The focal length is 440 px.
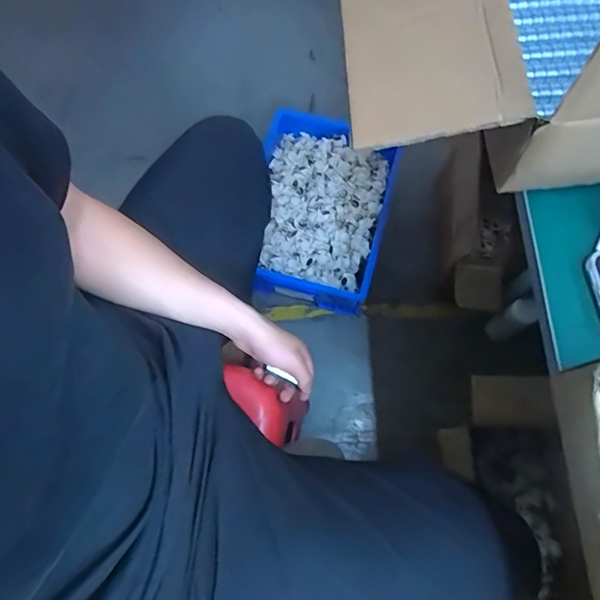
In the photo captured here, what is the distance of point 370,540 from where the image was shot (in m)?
0.430

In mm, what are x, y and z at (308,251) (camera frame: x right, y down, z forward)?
(21, -116, 1063)

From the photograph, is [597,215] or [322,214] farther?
[322,214]

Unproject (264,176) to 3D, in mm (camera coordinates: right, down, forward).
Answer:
(-56, -196, 703)

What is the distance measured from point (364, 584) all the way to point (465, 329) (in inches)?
28.89

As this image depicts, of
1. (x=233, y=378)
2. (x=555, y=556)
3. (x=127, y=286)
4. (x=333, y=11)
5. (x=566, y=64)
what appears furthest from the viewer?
(x=333, y=11)

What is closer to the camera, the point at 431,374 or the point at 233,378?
the point at 233,378

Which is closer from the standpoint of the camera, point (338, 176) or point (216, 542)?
point (216, 542)

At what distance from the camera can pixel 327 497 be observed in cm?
47.0

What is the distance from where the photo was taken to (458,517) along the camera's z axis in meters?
0.449

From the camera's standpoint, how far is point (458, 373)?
1003 millimetres

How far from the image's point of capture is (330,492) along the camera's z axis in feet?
1.561

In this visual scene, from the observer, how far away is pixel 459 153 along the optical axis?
3.076 ft

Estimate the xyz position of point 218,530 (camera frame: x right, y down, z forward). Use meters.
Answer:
(-0.083, 0.233, 0.448)

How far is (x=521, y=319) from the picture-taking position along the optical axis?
97.6 cm

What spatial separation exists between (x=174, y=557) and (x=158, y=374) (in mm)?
177

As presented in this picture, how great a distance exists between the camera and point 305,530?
1.463ft

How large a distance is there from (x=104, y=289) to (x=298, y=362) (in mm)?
253

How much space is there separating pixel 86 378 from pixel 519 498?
3.307 feet

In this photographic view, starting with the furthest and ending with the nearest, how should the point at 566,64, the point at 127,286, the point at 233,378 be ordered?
the point at 233,378 > the point at 127,286 > the point at 566,64

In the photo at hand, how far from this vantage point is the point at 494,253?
1.183m

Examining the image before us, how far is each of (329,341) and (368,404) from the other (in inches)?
6.99

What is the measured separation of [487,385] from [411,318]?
0.261 metres
